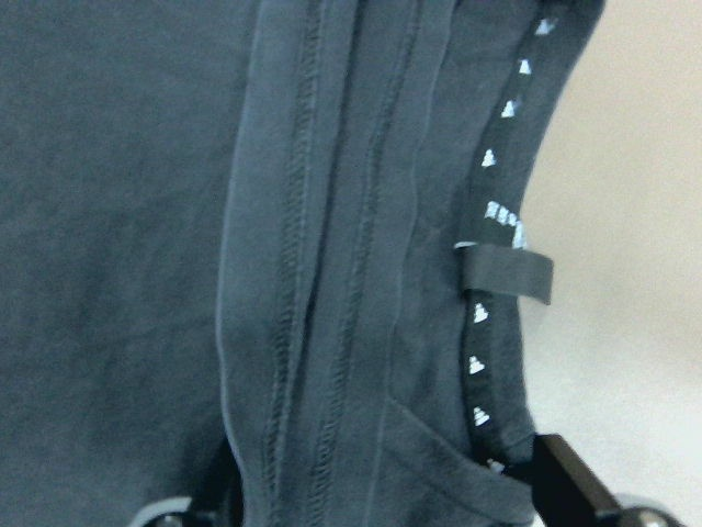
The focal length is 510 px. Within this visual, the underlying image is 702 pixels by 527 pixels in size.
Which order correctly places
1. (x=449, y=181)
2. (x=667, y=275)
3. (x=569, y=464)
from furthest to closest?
(x=667, y=275), (x=449, y=181), (x=569, y=464)

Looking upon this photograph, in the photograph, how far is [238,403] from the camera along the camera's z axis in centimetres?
14.3

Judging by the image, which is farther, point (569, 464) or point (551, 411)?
point (551, 411)

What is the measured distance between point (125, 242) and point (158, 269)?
1.2 centimetres

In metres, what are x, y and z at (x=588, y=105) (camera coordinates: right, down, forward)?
(0.106, -0.070, 0.228)

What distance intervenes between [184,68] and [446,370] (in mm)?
124

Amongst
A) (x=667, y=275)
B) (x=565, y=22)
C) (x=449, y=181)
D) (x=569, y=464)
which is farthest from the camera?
(x=667, y=275)

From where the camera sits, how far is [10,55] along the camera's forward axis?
0.441 ft

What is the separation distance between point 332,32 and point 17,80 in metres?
0.089

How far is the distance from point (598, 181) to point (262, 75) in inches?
6.10

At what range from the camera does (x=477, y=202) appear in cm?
17.9

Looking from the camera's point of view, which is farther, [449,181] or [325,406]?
[449,181]

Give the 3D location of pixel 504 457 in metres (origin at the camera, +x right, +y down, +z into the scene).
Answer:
(0.050, 0.064, 0.167)

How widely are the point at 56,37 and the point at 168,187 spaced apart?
1.94 inches

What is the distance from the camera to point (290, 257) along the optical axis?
14.9 centimetres

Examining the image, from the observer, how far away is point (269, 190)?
0.495ft

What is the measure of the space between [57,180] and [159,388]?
0.063m

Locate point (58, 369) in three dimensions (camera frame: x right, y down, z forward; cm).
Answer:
(-7.7, 2.8, 13.3)

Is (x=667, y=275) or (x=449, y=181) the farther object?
(x=667, y=275)

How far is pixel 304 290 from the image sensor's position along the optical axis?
0.493 feet

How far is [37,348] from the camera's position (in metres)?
0.132

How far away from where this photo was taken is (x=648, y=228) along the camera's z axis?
0.231 m

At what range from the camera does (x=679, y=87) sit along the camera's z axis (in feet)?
0.801
